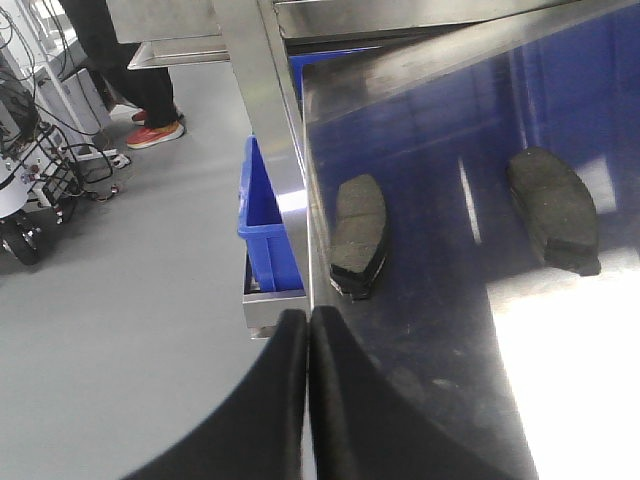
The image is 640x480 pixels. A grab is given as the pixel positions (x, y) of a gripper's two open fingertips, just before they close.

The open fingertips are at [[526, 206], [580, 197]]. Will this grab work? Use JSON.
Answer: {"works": false, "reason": "too_narrow"}

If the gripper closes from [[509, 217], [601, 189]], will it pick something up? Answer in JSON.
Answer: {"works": true}

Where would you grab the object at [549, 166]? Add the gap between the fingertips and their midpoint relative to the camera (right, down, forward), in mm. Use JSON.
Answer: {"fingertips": [[502, 208], [606, 195]], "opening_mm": 59, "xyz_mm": [150, -11, 305]}

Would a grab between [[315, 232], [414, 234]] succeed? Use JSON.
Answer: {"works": true}

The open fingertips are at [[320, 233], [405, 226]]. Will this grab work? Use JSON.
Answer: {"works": true}

